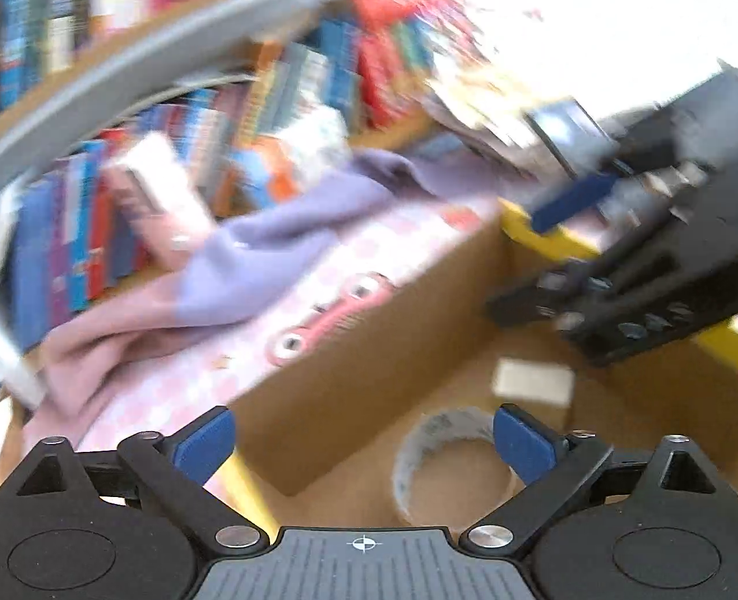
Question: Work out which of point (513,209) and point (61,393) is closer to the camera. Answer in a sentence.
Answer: Out of point (513,209) and point (61,393), closest to the camera is point (513,209).

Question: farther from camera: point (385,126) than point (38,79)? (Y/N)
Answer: Y

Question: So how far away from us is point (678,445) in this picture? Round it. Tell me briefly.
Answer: Point (678,445) lies at roughly 0.08m from the camera.

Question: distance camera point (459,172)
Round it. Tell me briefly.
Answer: By my estimate, point (459,172) is 0.53m from the camera.

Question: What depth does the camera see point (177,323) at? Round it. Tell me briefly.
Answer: Point (177,323) sits 0.41m from the camera.

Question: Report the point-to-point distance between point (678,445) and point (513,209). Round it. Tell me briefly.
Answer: Point (513,209) lies at a distance from point (678,445) of about 0.21m.

